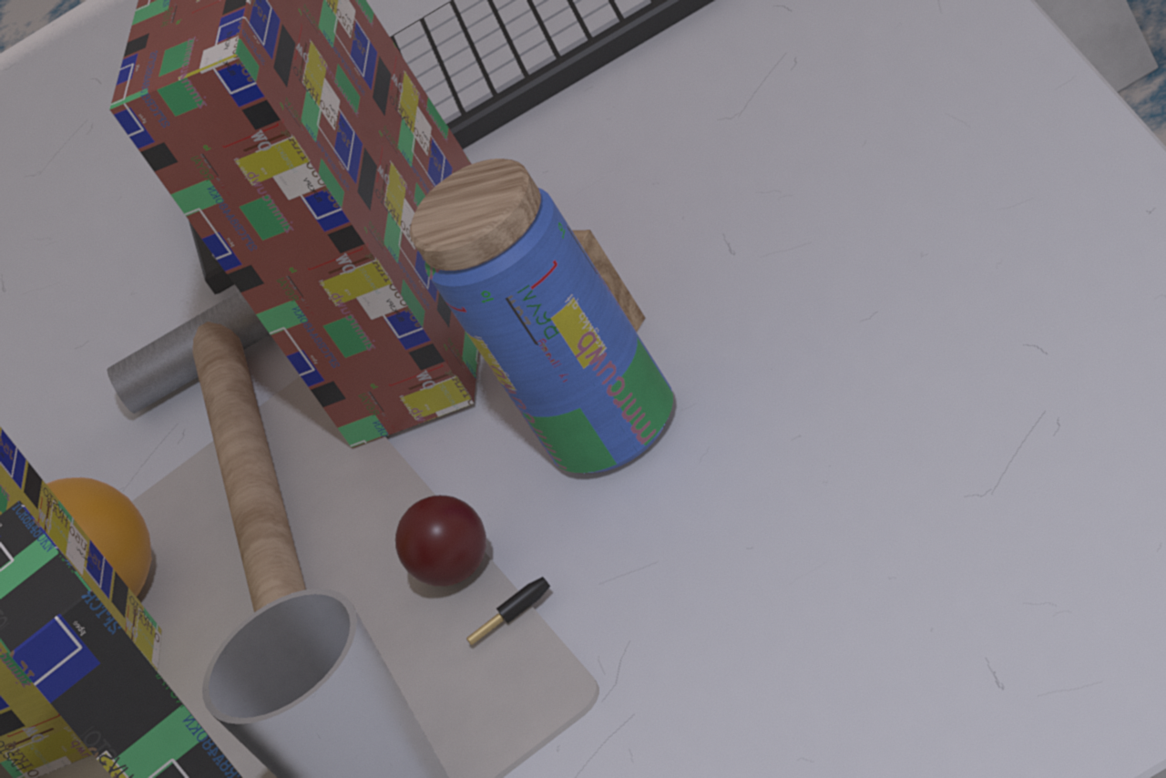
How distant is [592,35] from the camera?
1.762m

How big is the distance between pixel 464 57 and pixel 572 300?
0.382 metres

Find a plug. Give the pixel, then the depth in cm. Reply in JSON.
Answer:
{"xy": [513, 607], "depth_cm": 145.0}

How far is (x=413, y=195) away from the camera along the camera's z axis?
5.272 feet

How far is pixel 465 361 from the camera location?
1597 millimetres

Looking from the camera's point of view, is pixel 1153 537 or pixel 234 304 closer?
pixel 1153 537

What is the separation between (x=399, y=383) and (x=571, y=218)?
0.475 feet

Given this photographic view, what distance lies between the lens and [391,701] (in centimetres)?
135.0

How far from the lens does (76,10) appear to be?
6.959 ft

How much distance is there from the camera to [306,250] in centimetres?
153.5

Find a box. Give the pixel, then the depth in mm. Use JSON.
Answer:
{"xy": [308, 190], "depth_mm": 1514}

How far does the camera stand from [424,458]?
1.581 metres

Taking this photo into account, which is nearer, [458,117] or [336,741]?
[336,741]

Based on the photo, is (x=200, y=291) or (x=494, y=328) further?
(x=200, y=291)

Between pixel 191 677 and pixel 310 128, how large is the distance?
0.252m

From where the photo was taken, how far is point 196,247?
5.915 feet

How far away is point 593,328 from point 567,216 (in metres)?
0.220

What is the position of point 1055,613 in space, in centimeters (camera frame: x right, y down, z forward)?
(18.0, 8.6, 130.3)

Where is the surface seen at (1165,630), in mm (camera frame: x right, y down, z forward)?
(216, 90, 1267)
